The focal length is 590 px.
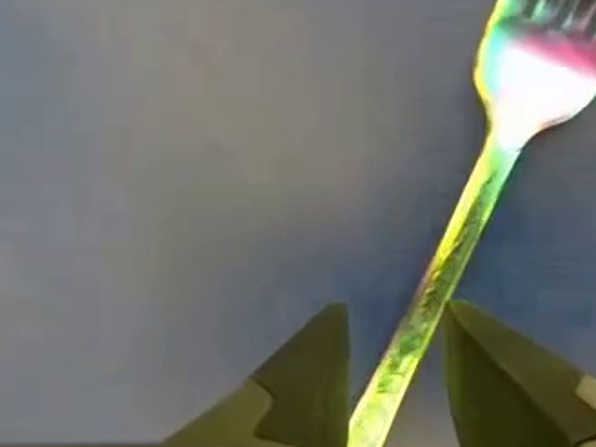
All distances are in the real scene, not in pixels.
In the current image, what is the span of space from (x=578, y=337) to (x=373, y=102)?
6.6cm

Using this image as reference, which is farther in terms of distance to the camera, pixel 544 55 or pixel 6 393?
pixel 6 393

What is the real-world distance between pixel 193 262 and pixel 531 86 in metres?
0.083

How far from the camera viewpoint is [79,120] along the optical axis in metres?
0.145

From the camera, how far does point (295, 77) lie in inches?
5.17

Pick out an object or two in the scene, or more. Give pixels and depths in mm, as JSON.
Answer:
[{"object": "fork", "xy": [516, 93], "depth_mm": 115}]

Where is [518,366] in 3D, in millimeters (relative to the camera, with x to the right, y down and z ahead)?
(29, 19, 75)

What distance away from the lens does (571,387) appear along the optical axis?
0.069 m

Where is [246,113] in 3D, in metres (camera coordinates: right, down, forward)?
(-0.011, -0.025, 0.135)

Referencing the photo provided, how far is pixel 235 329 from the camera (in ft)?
0.450

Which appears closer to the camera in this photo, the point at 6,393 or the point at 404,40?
the point at 404,40

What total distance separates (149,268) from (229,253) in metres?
0.020

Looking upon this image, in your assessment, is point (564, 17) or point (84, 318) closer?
point (564, 17)

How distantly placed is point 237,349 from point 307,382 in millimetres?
67

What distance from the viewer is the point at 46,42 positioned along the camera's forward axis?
14.6 cm

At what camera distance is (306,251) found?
13.2 cm

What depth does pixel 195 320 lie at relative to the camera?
0.458 feet

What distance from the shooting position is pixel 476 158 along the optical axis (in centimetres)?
12.2
